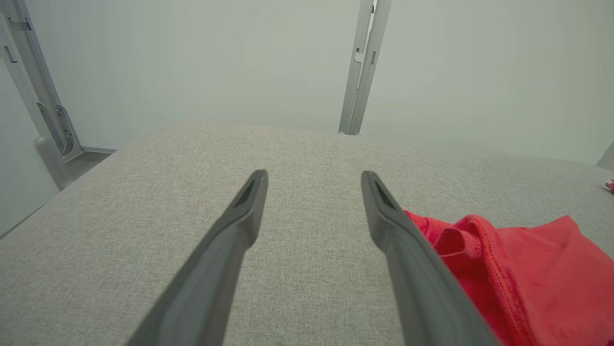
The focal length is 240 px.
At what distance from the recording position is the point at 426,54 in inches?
26.14

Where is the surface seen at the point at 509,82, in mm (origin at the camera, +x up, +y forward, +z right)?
(250, 690, 619)

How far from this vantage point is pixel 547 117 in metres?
0.737

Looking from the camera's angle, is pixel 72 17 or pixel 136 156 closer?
pixel 136 156

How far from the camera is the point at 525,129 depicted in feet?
2.494

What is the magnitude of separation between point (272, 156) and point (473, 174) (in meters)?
0.324

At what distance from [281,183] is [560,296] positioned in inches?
10.76

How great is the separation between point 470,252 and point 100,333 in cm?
26.9

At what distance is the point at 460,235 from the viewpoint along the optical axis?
164 millimetres

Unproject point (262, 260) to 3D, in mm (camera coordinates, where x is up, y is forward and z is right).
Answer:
(-87, 213, -40)

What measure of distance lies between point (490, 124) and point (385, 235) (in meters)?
0.908

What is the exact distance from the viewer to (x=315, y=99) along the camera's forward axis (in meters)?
0.748

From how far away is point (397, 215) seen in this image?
80 mm

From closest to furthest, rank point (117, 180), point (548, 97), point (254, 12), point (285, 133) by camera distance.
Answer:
1. point (117, 180)
2. point (285, 133)
3. point (254, 12)
4. point (548, 97)

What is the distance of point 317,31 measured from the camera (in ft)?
2.130

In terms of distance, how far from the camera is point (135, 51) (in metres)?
0.691

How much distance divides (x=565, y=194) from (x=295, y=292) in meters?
0.460

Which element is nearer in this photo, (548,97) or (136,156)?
(136,156)

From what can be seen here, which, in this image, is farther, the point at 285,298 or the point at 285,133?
the point at 285,133

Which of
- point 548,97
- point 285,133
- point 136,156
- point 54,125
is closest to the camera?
point 136,156

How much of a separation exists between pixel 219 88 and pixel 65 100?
57.1 centimetres

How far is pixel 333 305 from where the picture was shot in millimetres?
188

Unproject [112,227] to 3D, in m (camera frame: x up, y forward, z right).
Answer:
(-0.064, 0.231, -0.197)
